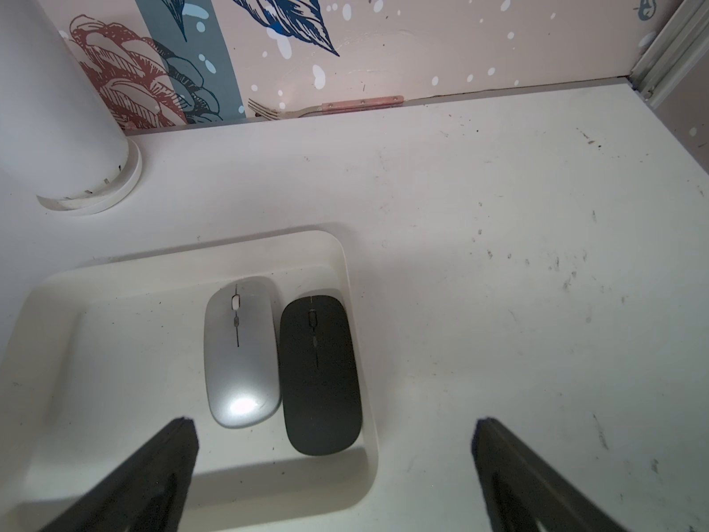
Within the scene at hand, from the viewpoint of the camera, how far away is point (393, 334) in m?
0.263

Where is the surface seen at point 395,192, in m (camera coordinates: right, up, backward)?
(0.045, 0.077, -0.339)

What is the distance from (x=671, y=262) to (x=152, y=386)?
47.8 centimetres

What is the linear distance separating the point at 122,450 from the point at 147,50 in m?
0.424

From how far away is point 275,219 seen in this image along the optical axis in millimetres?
318

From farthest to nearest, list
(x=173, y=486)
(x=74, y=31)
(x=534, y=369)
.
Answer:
(x=74, y=31), (x=534, y=369), (x=173, y=486)

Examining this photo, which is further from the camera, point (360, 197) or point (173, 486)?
point (360, 197)

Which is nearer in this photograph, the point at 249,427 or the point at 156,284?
the point at 249,427

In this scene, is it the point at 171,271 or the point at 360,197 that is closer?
the point at 171,271

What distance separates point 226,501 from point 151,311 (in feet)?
0.534

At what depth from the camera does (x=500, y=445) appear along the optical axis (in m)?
0.085

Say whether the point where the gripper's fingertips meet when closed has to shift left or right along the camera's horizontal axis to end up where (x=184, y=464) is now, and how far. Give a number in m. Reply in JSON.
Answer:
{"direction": "left", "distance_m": 0.044}

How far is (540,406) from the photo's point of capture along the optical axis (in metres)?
0.241

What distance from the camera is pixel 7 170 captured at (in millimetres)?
268

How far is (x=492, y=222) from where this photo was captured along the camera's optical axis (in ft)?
1.058

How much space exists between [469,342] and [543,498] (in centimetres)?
20.2

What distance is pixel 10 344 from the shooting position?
208 millimetres

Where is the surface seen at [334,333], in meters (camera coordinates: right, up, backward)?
(-0.017, -0.049, -0.234)

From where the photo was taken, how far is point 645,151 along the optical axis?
37.4 centimetres

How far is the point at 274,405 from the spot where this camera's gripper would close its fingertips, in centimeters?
14.2

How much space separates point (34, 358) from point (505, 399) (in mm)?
378

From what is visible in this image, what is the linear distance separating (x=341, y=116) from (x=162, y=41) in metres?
0.242

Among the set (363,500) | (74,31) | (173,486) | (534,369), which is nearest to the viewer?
(173,486)

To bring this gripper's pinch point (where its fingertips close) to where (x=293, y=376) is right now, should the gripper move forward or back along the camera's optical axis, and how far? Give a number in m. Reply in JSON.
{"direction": "forward", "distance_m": 0.127}

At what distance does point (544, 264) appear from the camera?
0.986 ft

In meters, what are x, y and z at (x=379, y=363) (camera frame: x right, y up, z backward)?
(0.020, -0.075, -0.251)

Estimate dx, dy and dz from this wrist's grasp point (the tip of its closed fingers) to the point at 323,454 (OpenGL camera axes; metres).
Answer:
(-0.015, -0.072, -0.112)
